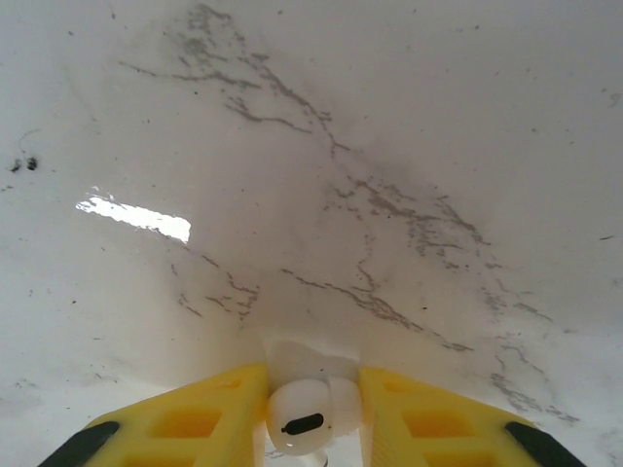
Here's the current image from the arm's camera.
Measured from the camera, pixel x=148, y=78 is 6 cm away.
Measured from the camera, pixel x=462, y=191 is 7 cm away.
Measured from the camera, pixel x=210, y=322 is 8 cm away.
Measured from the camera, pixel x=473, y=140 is 7 cm away.
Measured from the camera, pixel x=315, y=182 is 7 cm away.
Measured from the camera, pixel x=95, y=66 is 6 cm away.
